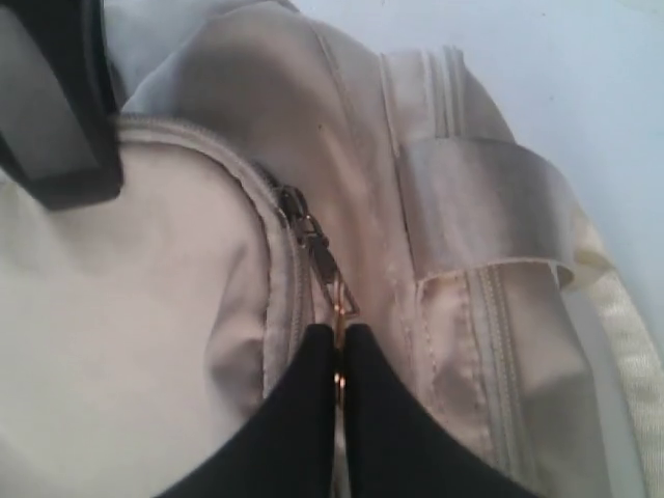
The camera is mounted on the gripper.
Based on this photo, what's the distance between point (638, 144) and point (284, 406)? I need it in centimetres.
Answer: 24.5 cm
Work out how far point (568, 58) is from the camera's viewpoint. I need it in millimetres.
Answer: 275 mm
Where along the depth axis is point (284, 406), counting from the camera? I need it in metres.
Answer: 0.082 m
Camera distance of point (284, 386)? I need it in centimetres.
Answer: 8.8 cm
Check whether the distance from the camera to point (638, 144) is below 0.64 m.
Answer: yes
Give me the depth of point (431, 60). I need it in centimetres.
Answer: 16.8 cm
